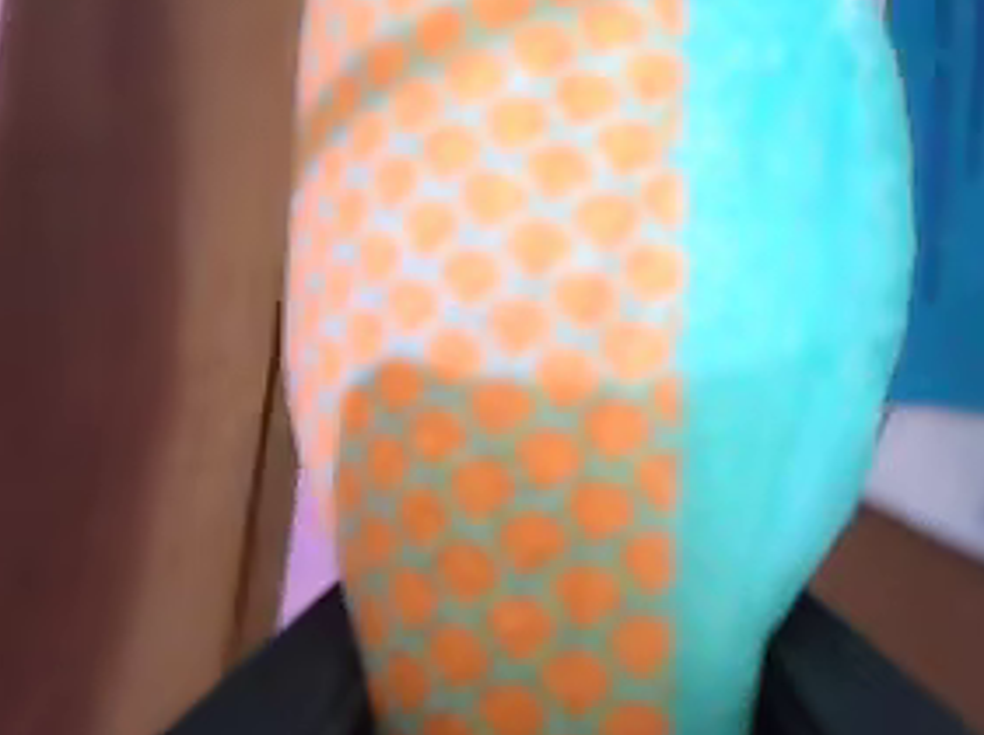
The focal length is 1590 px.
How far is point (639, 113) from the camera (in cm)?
9.8
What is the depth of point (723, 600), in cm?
9.8
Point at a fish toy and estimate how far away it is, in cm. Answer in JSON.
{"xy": [586, 211], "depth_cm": 9.7}
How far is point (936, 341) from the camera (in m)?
0.204
